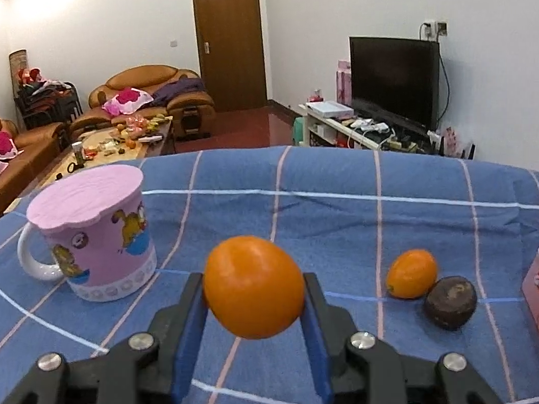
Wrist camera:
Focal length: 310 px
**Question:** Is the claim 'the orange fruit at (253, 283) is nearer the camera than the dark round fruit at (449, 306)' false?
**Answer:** no

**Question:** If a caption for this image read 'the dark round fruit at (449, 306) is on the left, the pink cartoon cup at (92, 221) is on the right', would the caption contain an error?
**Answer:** yes

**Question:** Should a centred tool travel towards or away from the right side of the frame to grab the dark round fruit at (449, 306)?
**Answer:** towards

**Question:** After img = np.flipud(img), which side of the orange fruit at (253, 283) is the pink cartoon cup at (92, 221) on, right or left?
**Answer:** left

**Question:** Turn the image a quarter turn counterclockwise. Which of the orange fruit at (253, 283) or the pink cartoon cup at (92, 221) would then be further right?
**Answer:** the orange fruit

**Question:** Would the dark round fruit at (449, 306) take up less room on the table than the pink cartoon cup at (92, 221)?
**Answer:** yes

